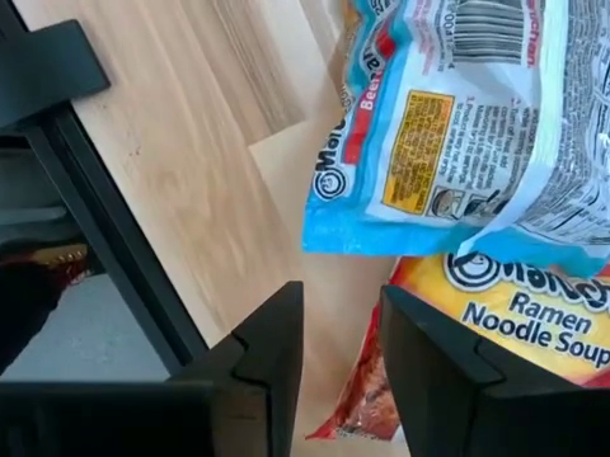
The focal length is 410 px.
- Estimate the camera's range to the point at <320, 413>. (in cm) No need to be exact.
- It's 20 centimetres away.
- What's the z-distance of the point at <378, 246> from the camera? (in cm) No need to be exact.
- 13 centimetres from the camera.
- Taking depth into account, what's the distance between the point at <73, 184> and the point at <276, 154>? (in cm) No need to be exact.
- They're about 8 centimetres apart.
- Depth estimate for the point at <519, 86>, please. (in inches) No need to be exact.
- Depth: 5 inches.
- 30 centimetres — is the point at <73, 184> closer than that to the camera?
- yes
